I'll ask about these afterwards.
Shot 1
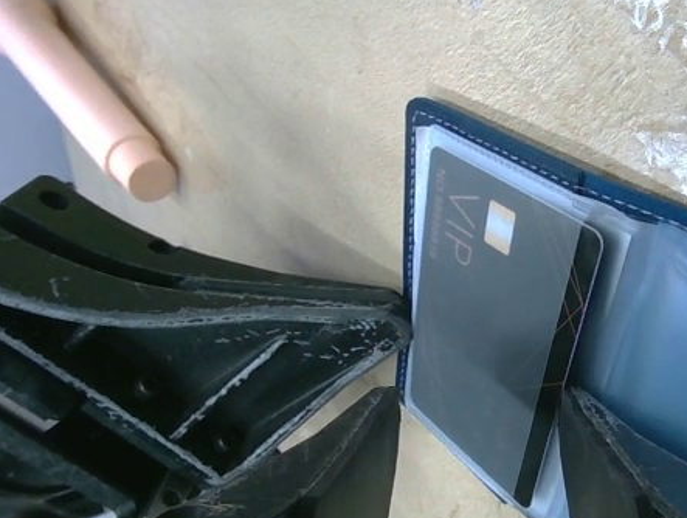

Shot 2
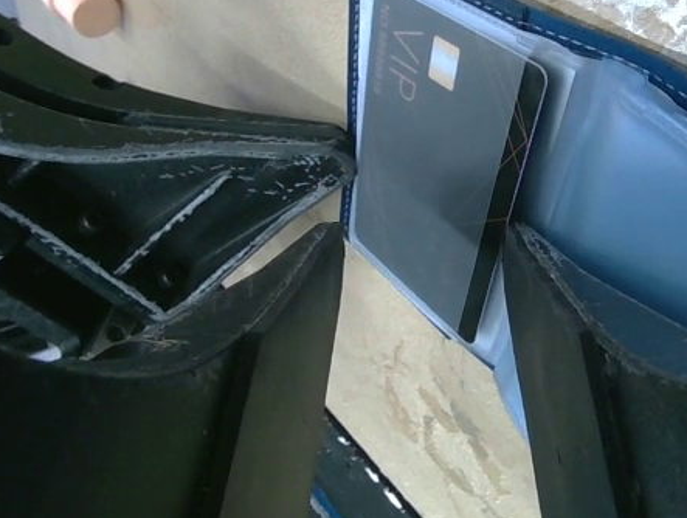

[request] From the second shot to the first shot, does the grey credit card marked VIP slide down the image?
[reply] Yes.
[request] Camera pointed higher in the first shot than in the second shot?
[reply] Yes.
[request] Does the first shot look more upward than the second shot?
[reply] Yes.
